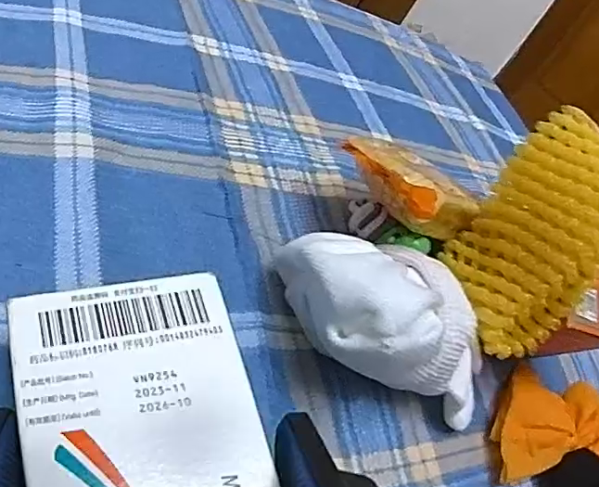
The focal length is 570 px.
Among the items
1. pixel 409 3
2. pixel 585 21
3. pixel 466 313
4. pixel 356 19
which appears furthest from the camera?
pixel 585 21

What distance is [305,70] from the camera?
0.289 m

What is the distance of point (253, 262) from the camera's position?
0.612 ft

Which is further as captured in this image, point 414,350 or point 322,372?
point 322,372

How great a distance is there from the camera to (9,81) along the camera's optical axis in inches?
7.19

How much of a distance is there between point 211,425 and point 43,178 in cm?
10.1

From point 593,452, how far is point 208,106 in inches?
7.95

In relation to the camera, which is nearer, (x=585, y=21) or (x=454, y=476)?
(x=454, y=476)

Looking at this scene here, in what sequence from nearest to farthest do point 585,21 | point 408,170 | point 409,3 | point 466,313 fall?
point 466,313 < point 408,170 < point 409,3 < point 585,21

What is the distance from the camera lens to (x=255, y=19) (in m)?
0.303

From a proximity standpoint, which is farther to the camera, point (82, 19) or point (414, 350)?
point (82, 19)

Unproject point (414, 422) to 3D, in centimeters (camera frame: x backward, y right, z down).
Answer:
(-18.1, 4.0, 5.8)

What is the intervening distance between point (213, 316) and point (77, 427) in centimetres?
3.9

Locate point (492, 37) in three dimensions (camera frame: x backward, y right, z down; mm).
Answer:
(-1661, 640, -640)

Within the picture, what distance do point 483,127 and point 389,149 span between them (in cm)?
19.2

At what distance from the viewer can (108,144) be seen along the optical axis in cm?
18.7

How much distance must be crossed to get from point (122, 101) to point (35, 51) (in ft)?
0.140

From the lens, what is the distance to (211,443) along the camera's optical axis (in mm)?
108

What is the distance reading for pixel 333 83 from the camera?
0.966 ft

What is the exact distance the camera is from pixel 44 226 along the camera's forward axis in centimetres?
15.4

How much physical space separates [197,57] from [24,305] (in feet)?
0.555

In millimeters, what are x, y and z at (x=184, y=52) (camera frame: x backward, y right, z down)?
(-246, -49, -87)

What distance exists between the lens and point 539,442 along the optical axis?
185 mm
